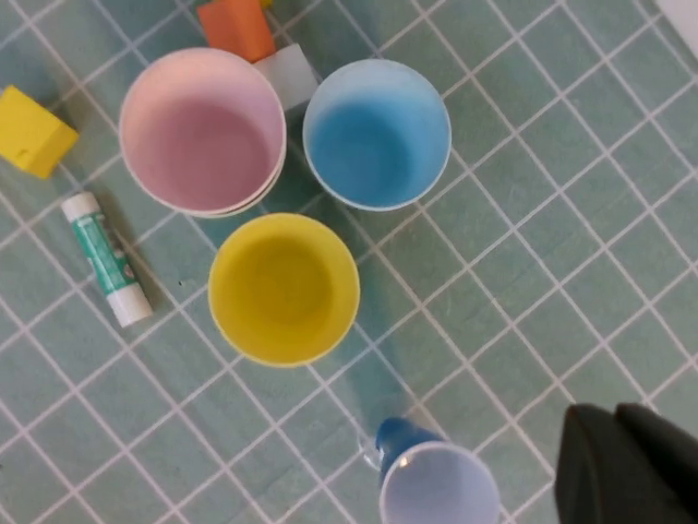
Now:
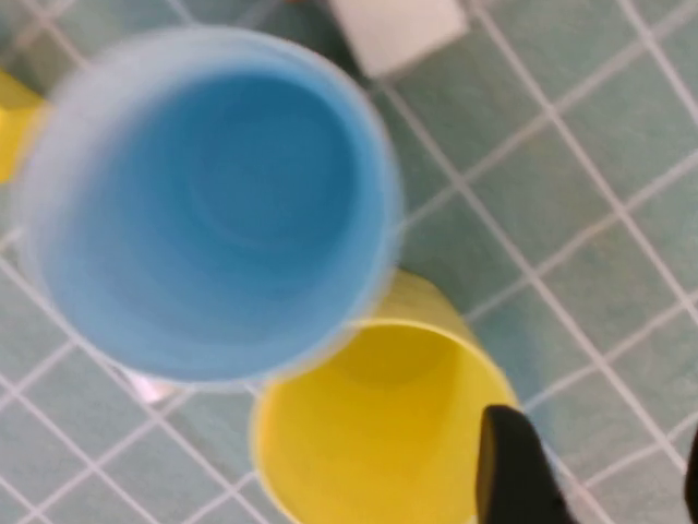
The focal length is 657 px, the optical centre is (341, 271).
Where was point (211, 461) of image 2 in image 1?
[160, 383]
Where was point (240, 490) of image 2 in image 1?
[180, 407]
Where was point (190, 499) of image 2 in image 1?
[142, 415]
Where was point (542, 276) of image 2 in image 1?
[383, 250]
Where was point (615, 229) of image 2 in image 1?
[423, 222]
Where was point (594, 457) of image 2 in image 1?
[424, 377]
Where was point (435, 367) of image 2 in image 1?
[318, 307]
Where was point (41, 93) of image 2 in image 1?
[77, 126]
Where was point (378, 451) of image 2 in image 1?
[280, 343]
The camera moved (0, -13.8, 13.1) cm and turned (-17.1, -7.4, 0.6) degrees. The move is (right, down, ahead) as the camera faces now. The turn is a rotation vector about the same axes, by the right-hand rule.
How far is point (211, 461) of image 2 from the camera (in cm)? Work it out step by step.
Same point in image 1: (160, 383)
Lens distortion: small
Without the rotation = (160, 383) rotated by (17.1, 7.4, -0.6) degrees = (250, 186)
Disparity in y = 186 - 461 = -275 px
Pixels from centre = 186 - 271 = -85 px
Depth = (focal length · move down - pixels from centre · move ahead) / disparity = (657 · (-13.8) - (-85) · 13.1) / (-275) = (-9066.6 - (-1113.5)) / (-275) = -7953.1 / (-275) = 28.9 cm
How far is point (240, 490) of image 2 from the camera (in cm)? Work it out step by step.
Same point in image 1: (180, 407)
Lens distortion: small
Without the rotation = (180, 407) rotated by (17.1, 7.4, -0.6) degrees = (270, 209)
Disparity in y = 209 - 490 = -281 px
Pixels from centre = 209 - 271 = -62 px
Depth = (focal length · move down - pixels from centre · move ahead) / disparity = (657 · (-13.8) - (-62) · 13.1) / (-281) = (-9066.6 - (-812.2)) / (-281) = -8254.4 / (-281) = 29.4 cm
